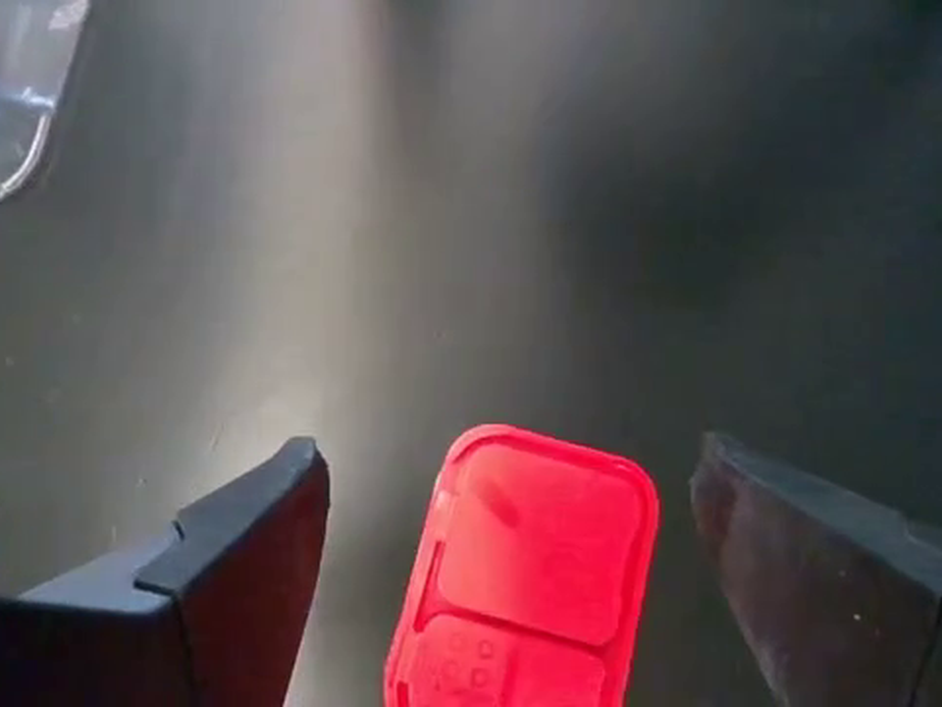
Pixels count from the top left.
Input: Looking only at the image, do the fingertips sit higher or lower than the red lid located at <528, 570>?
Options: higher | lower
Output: higher
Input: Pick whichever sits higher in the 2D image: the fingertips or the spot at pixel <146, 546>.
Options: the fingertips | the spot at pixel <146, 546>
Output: the fingertips
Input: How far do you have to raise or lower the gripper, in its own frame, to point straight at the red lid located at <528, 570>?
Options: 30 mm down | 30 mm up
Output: 30 mm down
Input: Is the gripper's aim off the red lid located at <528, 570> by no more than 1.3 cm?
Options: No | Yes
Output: No
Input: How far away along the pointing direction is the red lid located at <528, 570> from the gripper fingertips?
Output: 12 mm
